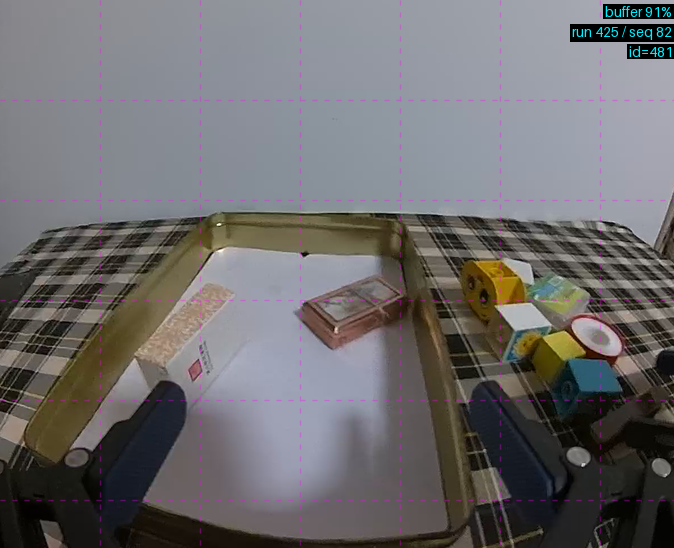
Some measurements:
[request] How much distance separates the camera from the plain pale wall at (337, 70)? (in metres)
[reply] Around 0.399 m.
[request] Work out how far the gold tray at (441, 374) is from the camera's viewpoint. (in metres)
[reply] Around 0.172 m.
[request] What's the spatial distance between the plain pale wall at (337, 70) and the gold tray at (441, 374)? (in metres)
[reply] Around 0.397 m.
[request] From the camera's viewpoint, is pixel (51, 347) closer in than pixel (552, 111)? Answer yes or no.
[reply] Yes.
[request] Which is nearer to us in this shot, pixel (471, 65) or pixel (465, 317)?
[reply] Pixel (465, 317).
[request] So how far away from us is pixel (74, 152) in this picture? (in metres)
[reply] Around 0.404 m.
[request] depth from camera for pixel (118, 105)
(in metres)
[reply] Around 0.384 m.
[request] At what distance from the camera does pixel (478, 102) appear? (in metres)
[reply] Around 0.429 m.
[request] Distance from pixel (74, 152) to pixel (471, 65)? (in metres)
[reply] Around 0.611 m.
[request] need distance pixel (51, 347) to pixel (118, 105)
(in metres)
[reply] Around 0.357 m.
